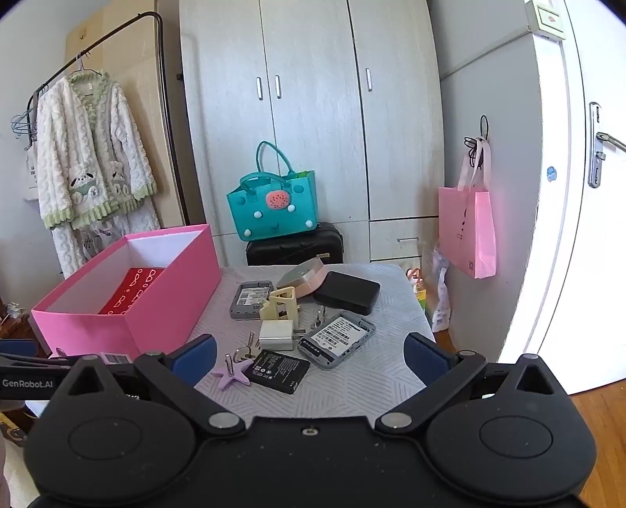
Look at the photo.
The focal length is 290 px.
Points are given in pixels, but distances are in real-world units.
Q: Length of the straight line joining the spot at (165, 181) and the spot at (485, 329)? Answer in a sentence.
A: The distance separating the spot at (165, 181) and the spot at (485, 329) is roughly 147.7 cm.
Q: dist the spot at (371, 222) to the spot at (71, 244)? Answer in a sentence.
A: The distance of the spot at (371, 222) from the spot at (71, 244) is about 124.4 cm.
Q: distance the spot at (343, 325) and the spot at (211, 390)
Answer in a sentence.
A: The actual distance between the spot at (343, 325) and the spot at (211, 390) is close to 18.1 cm.
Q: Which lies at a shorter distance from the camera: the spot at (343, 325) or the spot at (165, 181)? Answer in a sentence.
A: Between the spot at (343, 325) and the spot at (165, 181), the one that comes first in depth is the spot at (343, 325).
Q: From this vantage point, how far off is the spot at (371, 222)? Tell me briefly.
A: The spot at (371, 222) sits 122.3 cm from the camera.
